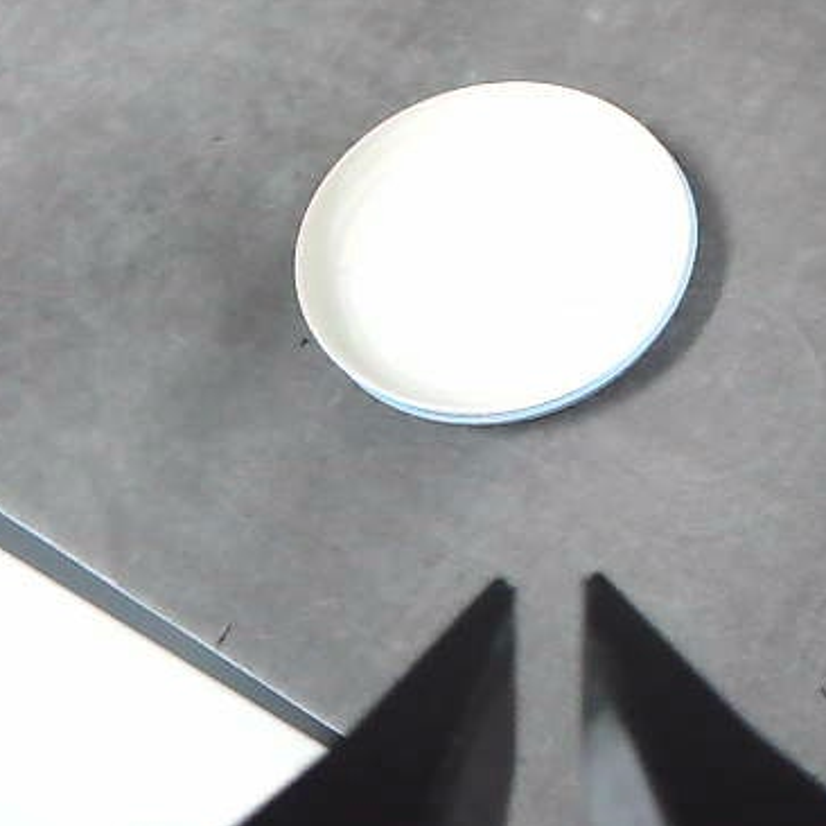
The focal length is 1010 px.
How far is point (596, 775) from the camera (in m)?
0.109
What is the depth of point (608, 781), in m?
0.101
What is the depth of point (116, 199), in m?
0.633
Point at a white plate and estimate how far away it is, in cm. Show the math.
Location: (497, 244)
Edges: (361, 386), (629, 118)
Size in the image = √((629 - 361)² + (386 - 118)²) = 379 px
Actual size ≈ 19.6 cm
Depth = focal length · actual size / size in the image = 1010 · 19.6 / 379 = 52.2 cm
